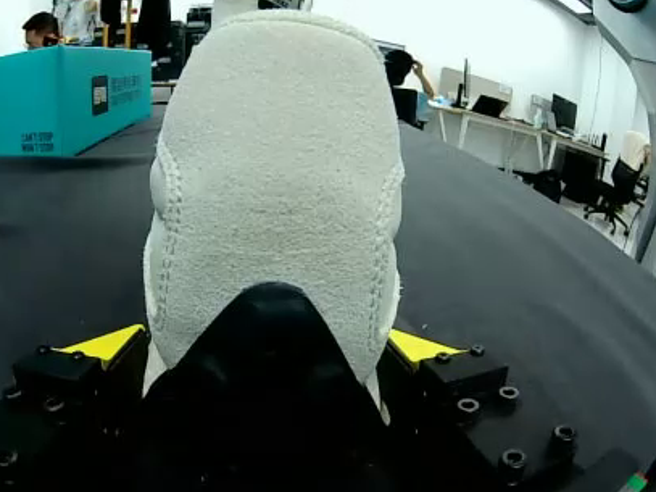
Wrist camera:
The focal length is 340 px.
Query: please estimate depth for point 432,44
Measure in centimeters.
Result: 290.0 cm
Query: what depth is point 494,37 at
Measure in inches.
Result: 116.0 in
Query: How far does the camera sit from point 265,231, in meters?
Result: 0.068 m
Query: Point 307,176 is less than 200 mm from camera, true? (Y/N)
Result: Y
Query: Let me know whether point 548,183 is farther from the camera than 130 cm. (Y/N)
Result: Y
